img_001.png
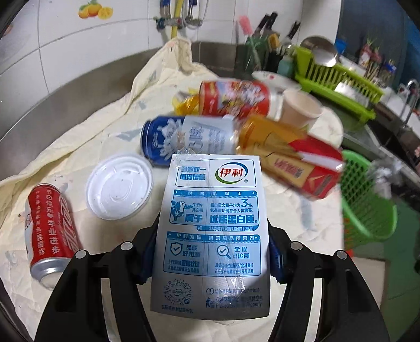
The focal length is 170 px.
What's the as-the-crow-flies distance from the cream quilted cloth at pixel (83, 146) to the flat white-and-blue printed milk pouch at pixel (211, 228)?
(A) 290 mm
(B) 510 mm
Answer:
A
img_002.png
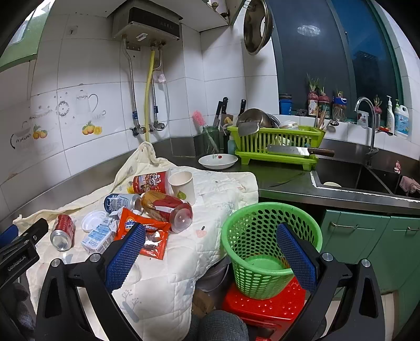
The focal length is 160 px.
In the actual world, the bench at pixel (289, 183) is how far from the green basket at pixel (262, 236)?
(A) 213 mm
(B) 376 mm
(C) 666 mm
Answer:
A
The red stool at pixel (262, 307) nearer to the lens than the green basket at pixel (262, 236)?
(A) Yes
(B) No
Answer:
A
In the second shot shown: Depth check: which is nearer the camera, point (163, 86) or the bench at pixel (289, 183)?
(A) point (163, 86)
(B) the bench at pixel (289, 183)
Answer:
B
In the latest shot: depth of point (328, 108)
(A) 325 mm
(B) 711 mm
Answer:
B
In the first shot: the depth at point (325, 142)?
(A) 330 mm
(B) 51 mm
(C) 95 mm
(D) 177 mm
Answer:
D
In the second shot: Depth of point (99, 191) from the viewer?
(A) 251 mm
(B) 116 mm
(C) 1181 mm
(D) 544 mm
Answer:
D
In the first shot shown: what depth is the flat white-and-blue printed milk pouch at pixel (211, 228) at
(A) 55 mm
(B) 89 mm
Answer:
B
